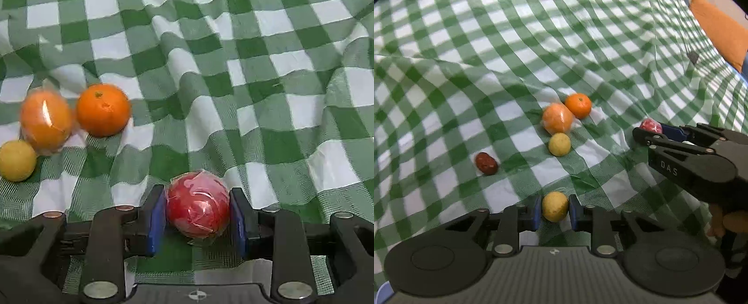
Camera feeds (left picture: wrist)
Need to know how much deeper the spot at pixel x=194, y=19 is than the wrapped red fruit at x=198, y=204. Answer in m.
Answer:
0.16
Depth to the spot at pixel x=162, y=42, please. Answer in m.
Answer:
0.27
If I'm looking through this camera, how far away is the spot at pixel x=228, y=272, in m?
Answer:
0.14
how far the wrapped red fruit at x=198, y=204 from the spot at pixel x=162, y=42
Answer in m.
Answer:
0.19
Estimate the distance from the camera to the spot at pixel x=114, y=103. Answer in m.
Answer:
0.21
